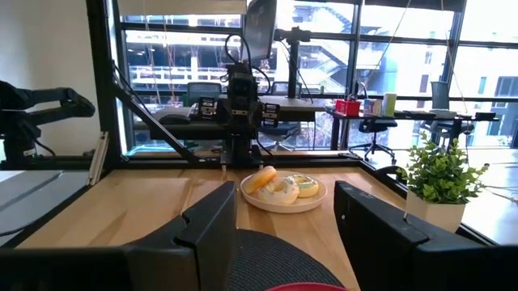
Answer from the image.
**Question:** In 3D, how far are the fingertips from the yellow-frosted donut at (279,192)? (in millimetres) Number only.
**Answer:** 424

